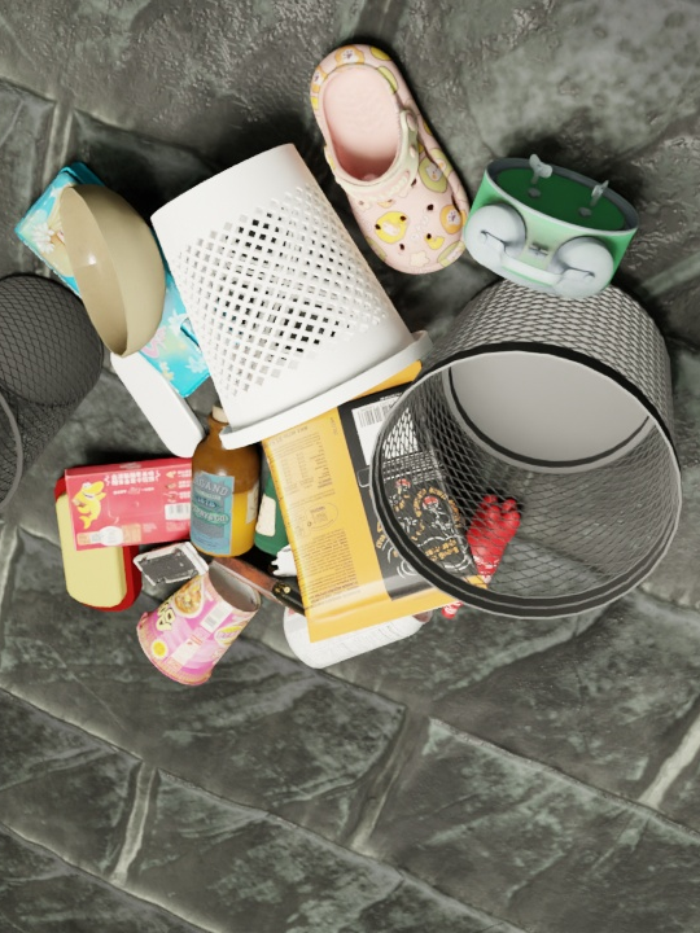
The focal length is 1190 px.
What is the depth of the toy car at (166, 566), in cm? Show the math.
Edges: (143, 577), (204, 558)
True size: about 6.6 cm
Size in pixels = sqrt((204 - 143)^2 + (577 - 558)^2) = 64 px
Distance = focal length * true size / size in pixels = 1190 * 6.6 / 64 = 122.7 cm
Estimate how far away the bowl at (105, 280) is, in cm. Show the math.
Edges: (85, 183), (137, 353)
True size: about 15.3 cm
Size in pixels = sqrt((137 - 85)^2 + (353 - 183)^2) = 178 px
Distance = focal length * true size / size in pixels = 1190 * 15.3 / 178 = 102.3 cm
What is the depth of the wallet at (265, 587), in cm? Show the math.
Edges: (213, 558), (303, 606)
True size: about 10.1 cm
Size in pixels = sqrt((303 - 213)^2 + (606 - 558)^2) = 102 px
Distance = focal length * true size / size in pixels = 1190 * 10.1 / 102 = 117.8 cm
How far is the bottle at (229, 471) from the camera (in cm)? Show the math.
Edges: (219, 405), (216, 557)
True size: about 14.9 cm
Size in pixels = sqrt((219 - 216)^2 + (557 - 405)^2) = 152 px
Distance = focal length * true size / size in pixels = 1190 * 14.9 / 152 = 116.7 cm
